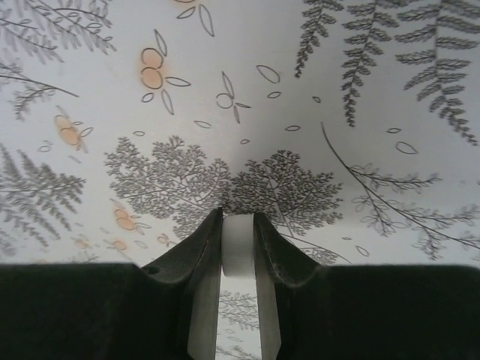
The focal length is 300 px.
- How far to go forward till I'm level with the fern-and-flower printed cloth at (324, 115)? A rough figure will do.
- Roughly 1 centimeter
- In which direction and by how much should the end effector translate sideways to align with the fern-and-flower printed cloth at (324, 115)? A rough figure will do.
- 3 centimeters to the right
